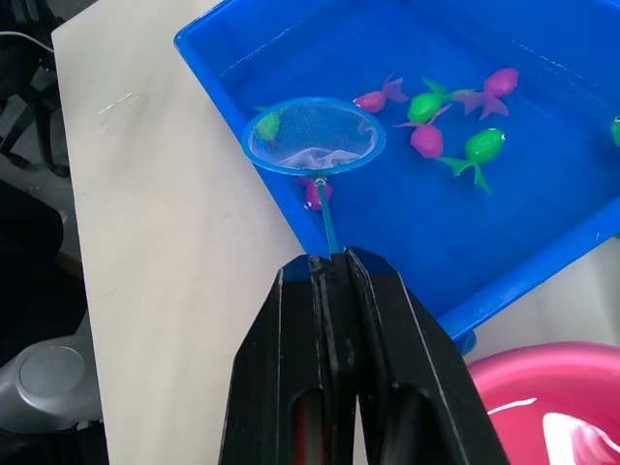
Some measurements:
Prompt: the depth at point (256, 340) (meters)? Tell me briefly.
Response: Point (256, 340) sits 0.064 m from the camera.

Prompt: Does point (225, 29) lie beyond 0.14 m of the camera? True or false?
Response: True

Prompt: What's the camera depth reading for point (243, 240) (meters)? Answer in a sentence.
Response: Seen from the camera, point (243, 240) lies at a depth of 0.278 m.

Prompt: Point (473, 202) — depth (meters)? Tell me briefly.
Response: The photo places point (473, 202) at a depth of 0.220 m.

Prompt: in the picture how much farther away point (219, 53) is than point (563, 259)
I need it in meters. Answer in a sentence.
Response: Seen from the camera, point (219, 53) lies further off than point (563, 259) by about 0.155 m.

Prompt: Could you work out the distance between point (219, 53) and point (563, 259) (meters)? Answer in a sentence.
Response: Measured point to point, point (219, 53) and point (563, 259) are 0.276 m apart.

